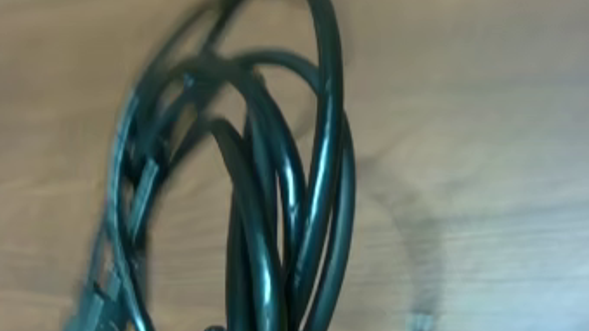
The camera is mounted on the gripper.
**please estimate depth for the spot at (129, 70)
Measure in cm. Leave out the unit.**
62.7

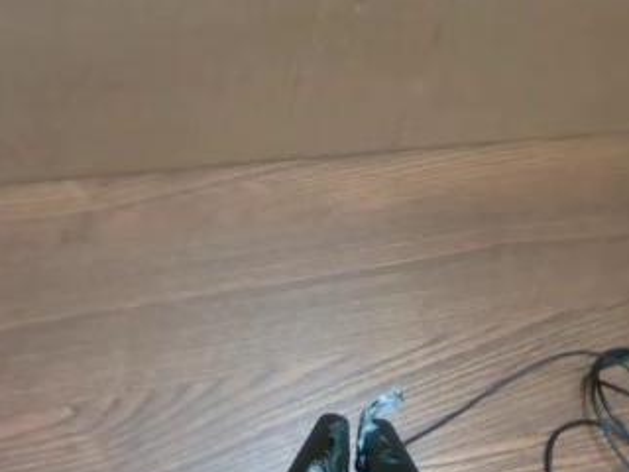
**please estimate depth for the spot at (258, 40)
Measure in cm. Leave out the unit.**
62.1

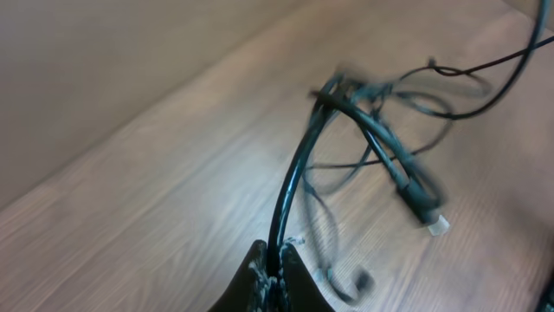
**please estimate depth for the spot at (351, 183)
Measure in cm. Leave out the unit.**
53.0

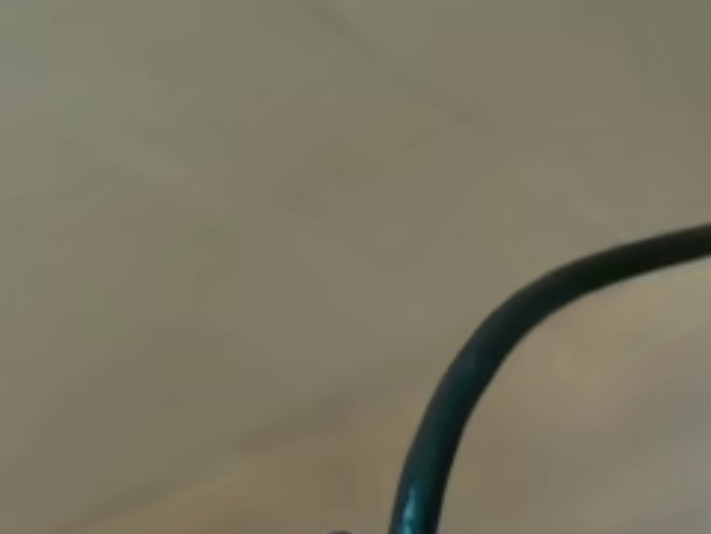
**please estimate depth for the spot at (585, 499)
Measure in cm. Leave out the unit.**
59.0

